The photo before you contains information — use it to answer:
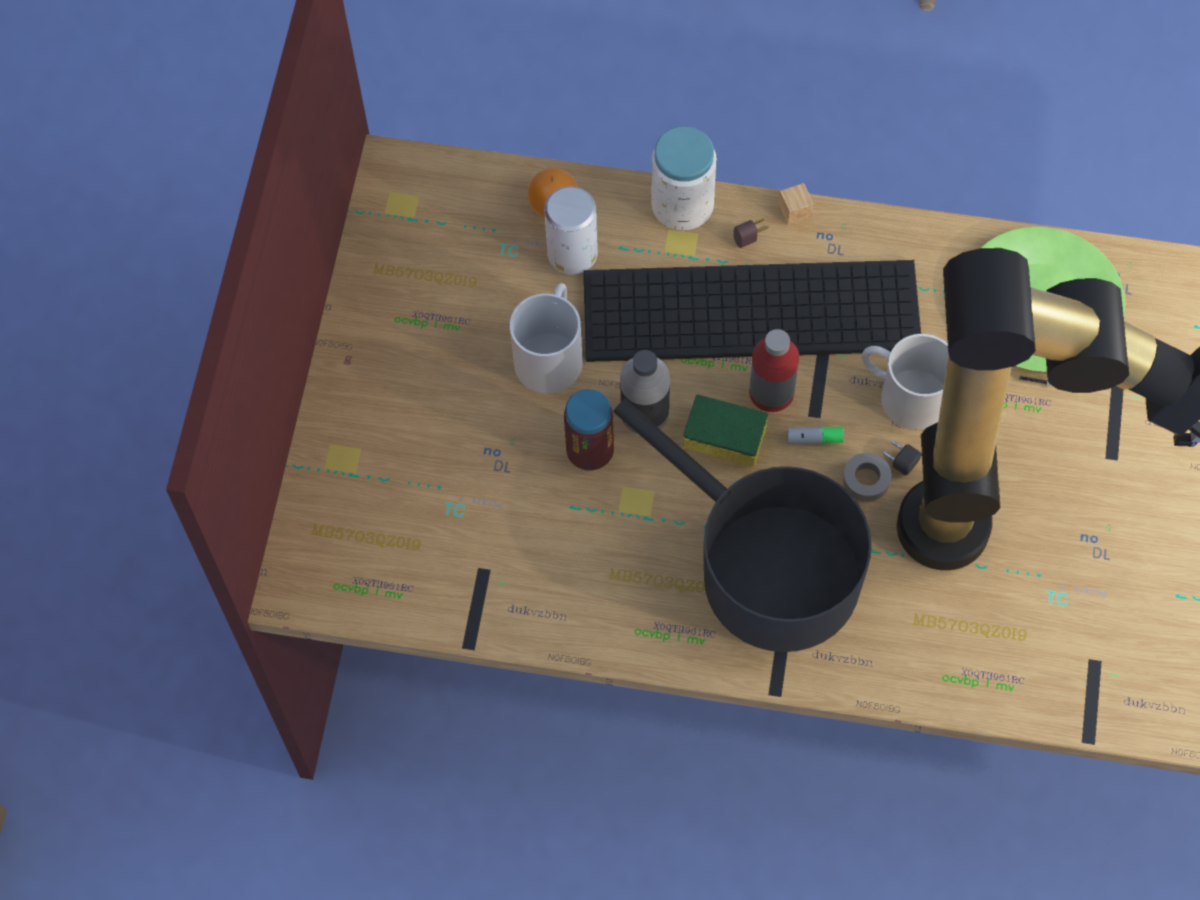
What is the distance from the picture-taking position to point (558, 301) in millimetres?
2925

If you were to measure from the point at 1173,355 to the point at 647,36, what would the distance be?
1.664 meters

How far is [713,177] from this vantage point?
2995mm

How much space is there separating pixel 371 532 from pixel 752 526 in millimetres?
477

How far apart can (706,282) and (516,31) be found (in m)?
1.116

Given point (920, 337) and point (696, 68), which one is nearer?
point (920, 337)

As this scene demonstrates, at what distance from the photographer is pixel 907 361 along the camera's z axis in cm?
295.6

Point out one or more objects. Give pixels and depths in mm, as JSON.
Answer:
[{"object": "mug", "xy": [912, 379], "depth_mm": 2974}, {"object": "bottle", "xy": [647, 387], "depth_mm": 2849}]

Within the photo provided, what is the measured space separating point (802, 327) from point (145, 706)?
119.7 centimetres

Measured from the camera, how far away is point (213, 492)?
2.592 metres

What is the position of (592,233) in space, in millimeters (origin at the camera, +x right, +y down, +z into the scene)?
(-10, -278, 2978)

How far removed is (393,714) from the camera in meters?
3.476

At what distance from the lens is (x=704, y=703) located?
136.80 inches

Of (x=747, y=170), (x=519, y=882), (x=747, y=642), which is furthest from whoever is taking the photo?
(x=747, y=170)

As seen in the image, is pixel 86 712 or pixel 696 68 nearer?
pixel 86 712

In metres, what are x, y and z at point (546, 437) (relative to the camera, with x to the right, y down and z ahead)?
(-0.068, -0.016, 2.953)

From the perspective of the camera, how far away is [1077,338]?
2444mm

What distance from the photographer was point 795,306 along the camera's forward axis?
3.009 metres
